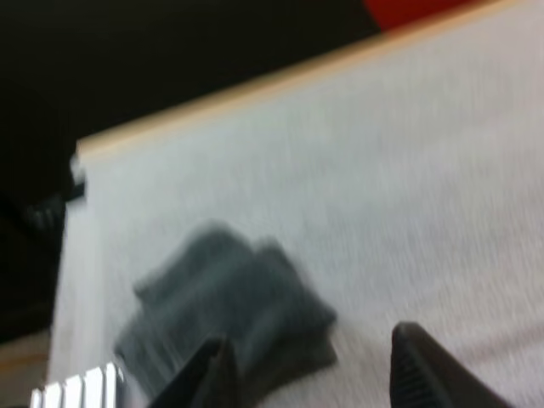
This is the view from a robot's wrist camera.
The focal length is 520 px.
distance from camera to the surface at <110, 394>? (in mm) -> Close to 425 mm.
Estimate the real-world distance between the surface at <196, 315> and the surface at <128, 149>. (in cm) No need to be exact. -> It's about 33 cm.
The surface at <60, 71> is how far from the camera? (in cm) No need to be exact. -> Roughly 101 cm.
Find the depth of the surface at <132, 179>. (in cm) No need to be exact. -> Looks like 63 cm.
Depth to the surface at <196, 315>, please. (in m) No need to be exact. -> Close to 0.43 m.
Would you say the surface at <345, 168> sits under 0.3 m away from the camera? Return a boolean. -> False
